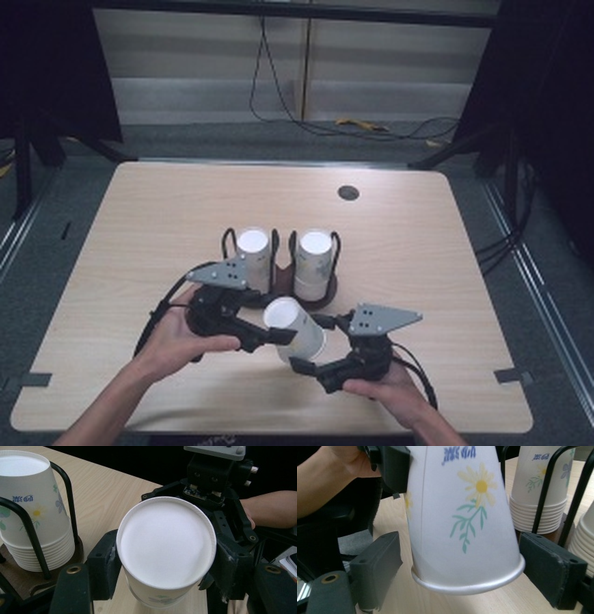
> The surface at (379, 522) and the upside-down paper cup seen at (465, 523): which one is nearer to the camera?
The upside-down paper cup seen at (465, 523)
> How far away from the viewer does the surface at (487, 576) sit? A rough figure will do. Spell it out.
Seven centimetres
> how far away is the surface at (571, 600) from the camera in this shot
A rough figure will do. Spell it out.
Six centimetres
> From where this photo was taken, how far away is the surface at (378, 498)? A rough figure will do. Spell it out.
Thirty centimetres
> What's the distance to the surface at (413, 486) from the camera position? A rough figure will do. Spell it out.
Seven centimetres
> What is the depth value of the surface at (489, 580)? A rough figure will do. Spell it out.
Seven centimetres
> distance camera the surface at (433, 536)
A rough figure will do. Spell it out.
Seven centimetres
